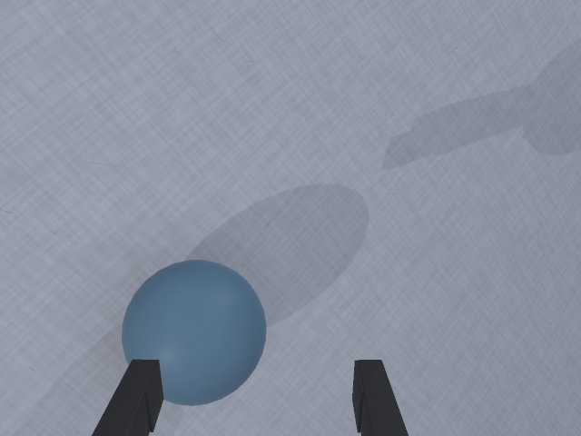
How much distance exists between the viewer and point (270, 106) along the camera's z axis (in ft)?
0.96

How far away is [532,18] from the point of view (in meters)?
0.38

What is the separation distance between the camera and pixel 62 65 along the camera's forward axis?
0.25 meters

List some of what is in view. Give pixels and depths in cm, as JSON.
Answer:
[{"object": "ball", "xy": [196, 330], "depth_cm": 21.0}]

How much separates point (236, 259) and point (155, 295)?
74 millimetres

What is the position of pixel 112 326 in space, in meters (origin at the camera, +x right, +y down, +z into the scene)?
(-0.094, 0.057, 0.260)

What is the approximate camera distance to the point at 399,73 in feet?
1.09

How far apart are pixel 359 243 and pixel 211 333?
13.8cm

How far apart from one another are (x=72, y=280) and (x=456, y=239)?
0.25 m

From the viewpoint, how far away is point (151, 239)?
267 millimetres

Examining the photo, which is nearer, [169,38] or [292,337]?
[169,38]

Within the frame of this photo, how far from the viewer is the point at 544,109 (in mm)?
387

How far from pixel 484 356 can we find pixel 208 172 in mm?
245

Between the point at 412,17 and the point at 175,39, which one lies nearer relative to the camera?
the point at 175,39

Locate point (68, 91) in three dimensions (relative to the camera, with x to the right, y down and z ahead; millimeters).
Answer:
(-112, -64, 250)

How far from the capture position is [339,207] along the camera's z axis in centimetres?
31.4

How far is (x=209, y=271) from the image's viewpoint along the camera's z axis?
230mm
